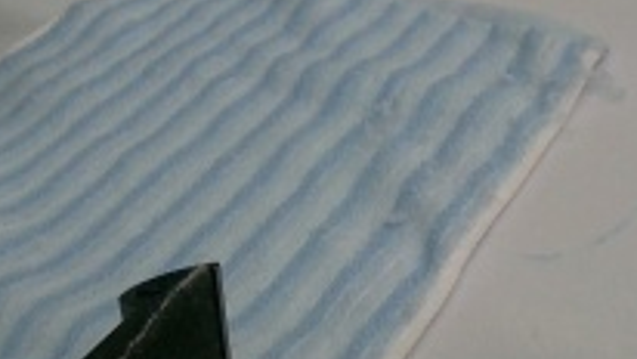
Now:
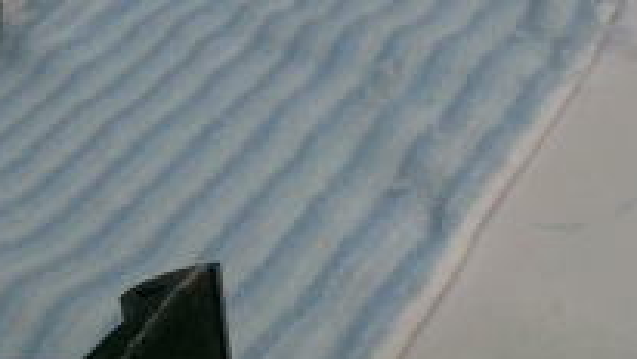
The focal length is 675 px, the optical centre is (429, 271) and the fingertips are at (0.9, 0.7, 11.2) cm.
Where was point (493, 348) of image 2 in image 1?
out of view
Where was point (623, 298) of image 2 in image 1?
[597, 324]
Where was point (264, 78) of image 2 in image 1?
[270, 117]
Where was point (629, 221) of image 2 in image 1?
[605, 253]
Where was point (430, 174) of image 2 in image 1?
[423, 208]
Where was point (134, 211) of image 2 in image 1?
[148, 239]
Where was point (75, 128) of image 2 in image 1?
[94, 160]
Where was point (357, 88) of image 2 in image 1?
[357, 126]
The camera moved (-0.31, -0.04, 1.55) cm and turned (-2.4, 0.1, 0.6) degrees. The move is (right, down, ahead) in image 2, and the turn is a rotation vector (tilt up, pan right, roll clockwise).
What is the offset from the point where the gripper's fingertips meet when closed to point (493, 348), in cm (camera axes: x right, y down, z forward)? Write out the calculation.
Match in image 1: out of view, so can't triangulate
Estimated depth ≈ 17.2 cm
Right of the camera = (x − centre x) × depth ÷ focal length = (493 − 429) × 17.2 ÷ 675 = 1.6 cm
Down from the camera = (y − centre y) × depth ÷ focal length = (348 − 271) × 17.2 ÷ 675 = 2.0 cm
Offset = (right, down, depth) − fingertips = (1.6, 2.0, 17.2) − (0.9, 0.7, 11.2) = (0.7, 1.3, 6.0) cm
Is that point where the fingertips would close? no
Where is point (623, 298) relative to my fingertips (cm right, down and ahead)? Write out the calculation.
Match in image 1: (597, 324)
Lens distortion: small
Without the rotation = (597, 324) rotated by (2.4, -0.1, -0.6) degrees = (596, 294)
Disparity in x = 596 − 623 = -27 px
Pixels from centre = 596 − 429 = 167 px
Depth = (focal length × move right − pixels from centre × move ahead) ÷ disparity = (675 × (-0.31) − 167 × 1.55) ÷ (-27) = (-209.25 − 258.85) ÷ (-27) = -468.1 ÷ (-27) = 17.3 cm
Right of the camera = (x − centre x) × depth ÷ focal length = (623 − 429) × 17.3 ÷ 675 = 5.0 cm
Down from the camera = (y − centre y) × depth ÷ focal length = (298 − 271) × 17.3 ÷ 675 = 0.7 cm
Offset = (right, down, depth) − fingertips = (5.0, 0.7, 17.3) − (0.9, 0.7, 11.2) = (4.1, 0.0, 6.1) cm
Is that point where the fingertips would close? no
